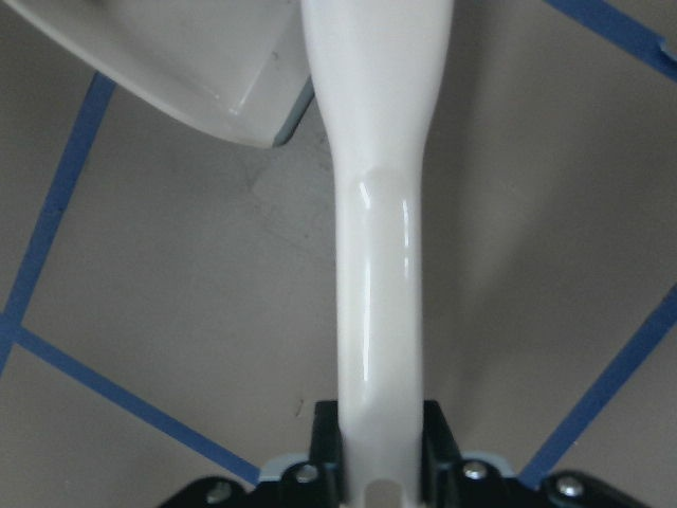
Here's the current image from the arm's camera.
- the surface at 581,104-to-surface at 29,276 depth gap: 4.8 cm
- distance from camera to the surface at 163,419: 23.1 cm
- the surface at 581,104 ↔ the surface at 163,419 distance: 22.3 cm
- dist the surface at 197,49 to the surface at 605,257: 17.6 cm
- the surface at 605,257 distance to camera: 18.7 cm
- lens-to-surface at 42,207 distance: 21.5 cm
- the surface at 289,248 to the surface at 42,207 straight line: 11.2 cm
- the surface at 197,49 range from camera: 18.8 cm
